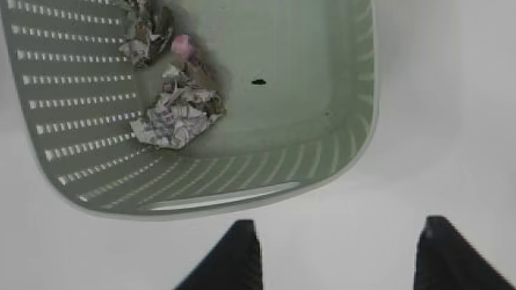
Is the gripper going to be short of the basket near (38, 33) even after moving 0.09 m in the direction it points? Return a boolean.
True
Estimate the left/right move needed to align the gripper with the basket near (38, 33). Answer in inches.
Around 5.3 in to the left.
